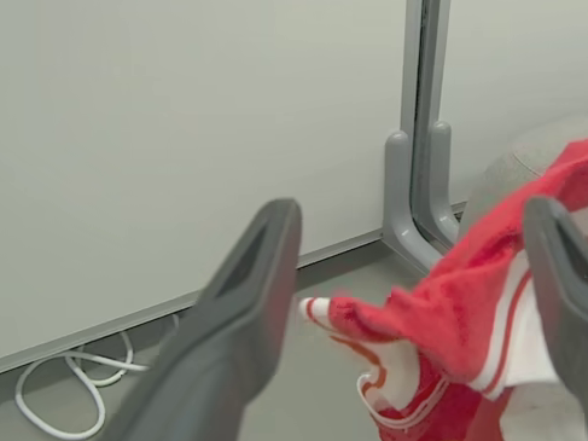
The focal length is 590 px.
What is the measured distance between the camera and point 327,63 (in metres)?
0.742

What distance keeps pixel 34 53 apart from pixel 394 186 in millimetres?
494

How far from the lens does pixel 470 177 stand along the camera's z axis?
3.134ft

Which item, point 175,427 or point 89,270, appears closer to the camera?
point 175,427

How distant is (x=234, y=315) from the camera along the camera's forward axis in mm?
83

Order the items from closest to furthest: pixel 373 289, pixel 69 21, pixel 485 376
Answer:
pixel 485 376 → pixel 69 21 → pixel 373 289

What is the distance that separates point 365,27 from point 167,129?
27.2cm

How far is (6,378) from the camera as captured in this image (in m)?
0.840

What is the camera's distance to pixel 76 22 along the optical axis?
61.3 centimetres

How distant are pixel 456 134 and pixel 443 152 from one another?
0.038 metres

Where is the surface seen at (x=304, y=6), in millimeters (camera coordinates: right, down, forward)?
(13, -252, 693)

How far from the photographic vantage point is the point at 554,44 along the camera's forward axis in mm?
886

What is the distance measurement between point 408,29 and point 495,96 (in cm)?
21.3

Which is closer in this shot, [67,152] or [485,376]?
[485,376]

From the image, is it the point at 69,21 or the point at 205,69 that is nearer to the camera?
the point at 69,21

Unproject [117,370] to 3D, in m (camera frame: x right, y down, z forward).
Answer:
(-0.215, 0.189, 0.825)

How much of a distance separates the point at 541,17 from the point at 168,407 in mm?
934

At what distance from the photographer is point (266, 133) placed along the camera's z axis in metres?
0.756

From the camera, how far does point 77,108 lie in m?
0.654

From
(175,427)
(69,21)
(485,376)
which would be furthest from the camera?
(69,21)

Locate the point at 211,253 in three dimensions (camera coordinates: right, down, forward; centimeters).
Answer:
(-10.0, 4.1, 80.6)

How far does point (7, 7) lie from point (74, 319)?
0.362 m

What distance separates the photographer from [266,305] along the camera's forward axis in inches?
3.41
